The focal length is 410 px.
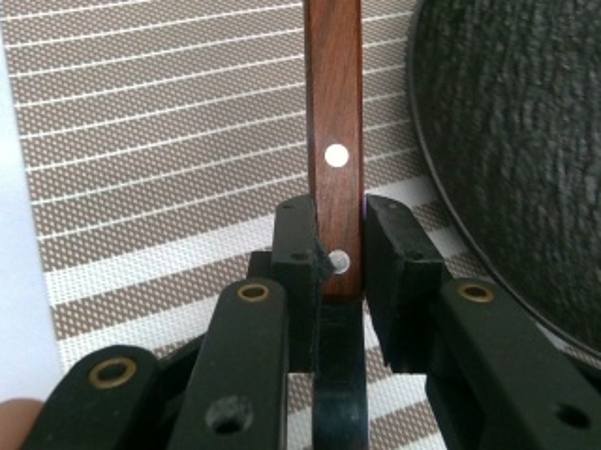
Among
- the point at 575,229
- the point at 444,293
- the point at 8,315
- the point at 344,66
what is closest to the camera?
the point at 444,293

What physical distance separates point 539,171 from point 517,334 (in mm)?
122

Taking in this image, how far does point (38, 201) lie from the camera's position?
0.14m

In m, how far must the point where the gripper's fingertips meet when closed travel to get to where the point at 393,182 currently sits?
0.06

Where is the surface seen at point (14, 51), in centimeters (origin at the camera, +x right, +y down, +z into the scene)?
(-10.8, -6.6, 15.2)

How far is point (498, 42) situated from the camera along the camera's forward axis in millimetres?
171

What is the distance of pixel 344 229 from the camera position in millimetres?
98

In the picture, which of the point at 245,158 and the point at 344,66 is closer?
the point at 344,66

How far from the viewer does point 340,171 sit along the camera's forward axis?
0.10m

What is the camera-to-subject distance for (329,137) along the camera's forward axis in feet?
0.33

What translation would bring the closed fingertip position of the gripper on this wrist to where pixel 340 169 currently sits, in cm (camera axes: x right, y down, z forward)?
(0.1, -1.5, -1.2)

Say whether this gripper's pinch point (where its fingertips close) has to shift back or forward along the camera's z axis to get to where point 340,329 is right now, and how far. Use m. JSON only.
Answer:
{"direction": "back", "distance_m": 0.018}

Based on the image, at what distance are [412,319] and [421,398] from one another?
8.0 cm

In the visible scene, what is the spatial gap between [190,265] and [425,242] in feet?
0.29

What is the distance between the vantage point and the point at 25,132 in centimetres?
14.4

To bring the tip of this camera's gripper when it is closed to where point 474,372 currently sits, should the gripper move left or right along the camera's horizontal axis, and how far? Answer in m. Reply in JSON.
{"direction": "right", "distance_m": 0.017}

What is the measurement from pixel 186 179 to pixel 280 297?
0.09 metres

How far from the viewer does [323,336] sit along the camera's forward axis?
92 mm

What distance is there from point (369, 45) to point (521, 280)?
0.11 m

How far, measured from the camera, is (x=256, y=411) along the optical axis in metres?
0.05

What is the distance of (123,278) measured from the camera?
137mm

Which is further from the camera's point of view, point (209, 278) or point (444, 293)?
point (209, 278)

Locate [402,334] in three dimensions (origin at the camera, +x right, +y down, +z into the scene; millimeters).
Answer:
(20, 21, 79)

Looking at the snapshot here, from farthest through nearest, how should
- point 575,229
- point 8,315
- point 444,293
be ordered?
1. point 575,229
2. point 8,315
3. point 444,293

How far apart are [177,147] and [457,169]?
0.10 metres

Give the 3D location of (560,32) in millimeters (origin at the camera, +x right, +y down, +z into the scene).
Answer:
(114, -85, 179)

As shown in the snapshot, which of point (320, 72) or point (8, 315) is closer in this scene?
point (320, 72)
